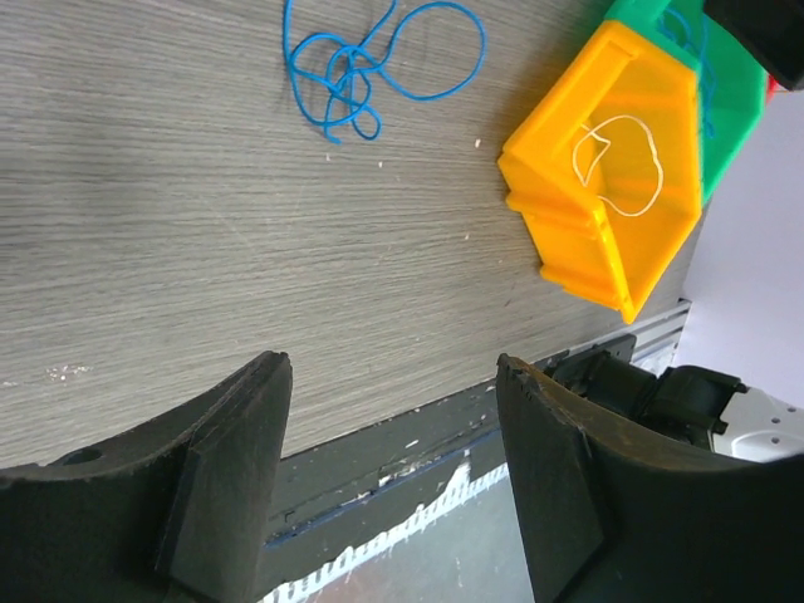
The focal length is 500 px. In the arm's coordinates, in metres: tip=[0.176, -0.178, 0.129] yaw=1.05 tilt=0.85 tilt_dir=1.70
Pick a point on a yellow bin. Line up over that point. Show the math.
Yellow bin: at (623, 87)
Going straight down, the gripper lands at: (224, 269)
Gap right in the image ≈ 0.276 m
Gap up in the image ≈ 0.080 m
Image right, in the arm's axes = (cos(yaw), sin(yaw)) = (cos(1.05), sin(1.05)) = (0.498, 0.867)
Image up, in the arm's axes = (-sin(yaw), cos(yaw)) = (-0.867, 0.498)
Move = gap right × image right + gap up × image up = 0.276 × (0.498, 0.867) + 0.080 × (-0.867, 0.498) = (0.068, 0.279) m
Target = tip + move = (0.176, -0.178) + (0.068, 0.279) = (0.244, 0.101) m
Distance to move = √(0.068² + 0.279²) = 0.287 m
Lined up before the move (within 0.02 m)? 0.287 ≥ 0.02, so no
